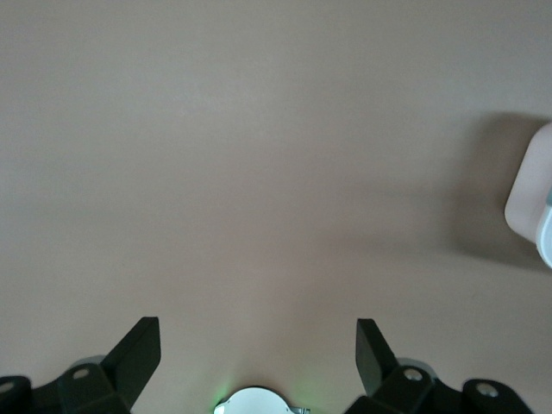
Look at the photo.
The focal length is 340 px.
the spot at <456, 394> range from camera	10.2 cm
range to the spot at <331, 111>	55.2 cm
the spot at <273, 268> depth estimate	61.3 cm
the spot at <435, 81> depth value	53.0 cm
